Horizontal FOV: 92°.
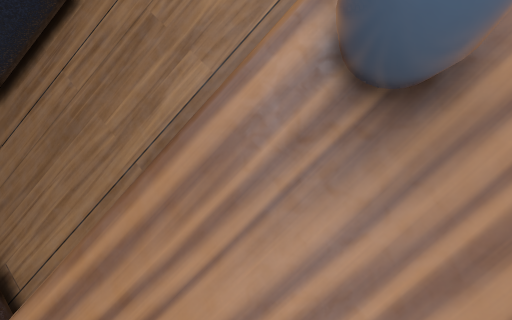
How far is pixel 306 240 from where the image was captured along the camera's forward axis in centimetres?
26.2

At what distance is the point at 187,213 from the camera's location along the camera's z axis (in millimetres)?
299

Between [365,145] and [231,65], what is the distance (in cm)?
64.3

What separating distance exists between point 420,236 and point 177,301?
0.274m

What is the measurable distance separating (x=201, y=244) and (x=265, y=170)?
116mm

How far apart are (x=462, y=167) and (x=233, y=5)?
2.694 feet

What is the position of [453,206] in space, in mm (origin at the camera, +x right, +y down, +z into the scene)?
(185, 44, 231)

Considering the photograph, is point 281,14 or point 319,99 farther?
point 281,14

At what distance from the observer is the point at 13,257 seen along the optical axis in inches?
37.94

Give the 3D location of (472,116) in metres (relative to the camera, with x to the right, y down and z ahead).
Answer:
(0.205, -0.041, 0.233)

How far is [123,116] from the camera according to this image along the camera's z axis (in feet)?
2.909

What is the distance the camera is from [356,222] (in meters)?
0.251

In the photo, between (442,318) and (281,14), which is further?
(281,14)

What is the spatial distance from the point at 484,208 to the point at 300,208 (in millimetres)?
166

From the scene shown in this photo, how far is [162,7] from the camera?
88.3 centimetres

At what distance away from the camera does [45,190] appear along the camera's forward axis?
951mm

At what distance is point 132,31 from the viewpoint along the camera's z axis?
2.980 ft

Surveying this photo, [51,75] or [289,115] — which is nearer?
[289,115]

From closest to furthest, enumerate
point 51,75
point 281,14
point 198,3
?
point 281,14, point 198,3, point 51,75

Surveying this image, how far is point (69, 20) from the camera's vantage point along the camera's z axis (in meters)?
0.993

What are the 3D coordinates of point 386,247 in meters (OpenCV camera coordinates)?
(0.128, 0.086, 0.242)

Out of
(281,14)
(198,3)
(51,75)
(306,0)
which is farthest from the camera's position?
(51,75)

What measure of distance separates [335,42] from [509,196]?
0.220 m
